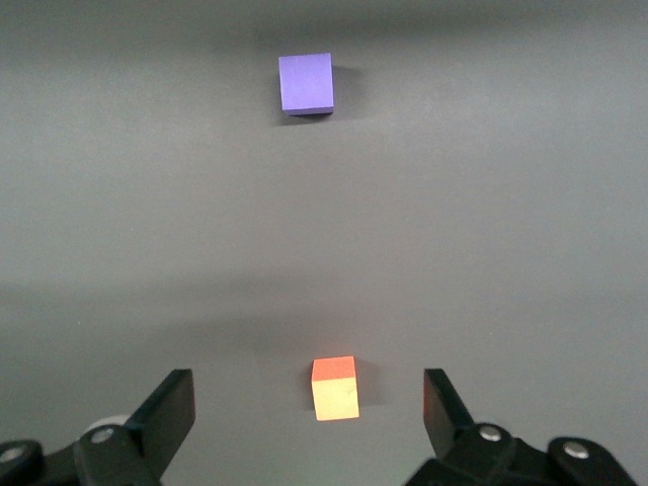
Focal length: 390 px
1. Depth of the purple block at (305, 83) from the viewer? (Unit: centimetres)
roughly 46.3 centimetres
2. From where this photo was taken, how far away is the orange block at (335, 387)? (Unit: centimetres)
roughly 54.3 centimetres
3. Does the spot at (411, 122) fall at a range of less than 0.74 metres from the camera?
yes
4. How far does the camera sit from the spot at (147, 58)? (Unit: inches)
roughly 20.1 inches
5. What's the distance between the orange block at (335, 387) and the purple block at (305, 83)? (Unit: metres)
roughly 0.399 metres
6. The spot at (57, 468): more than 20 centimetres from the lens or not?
no
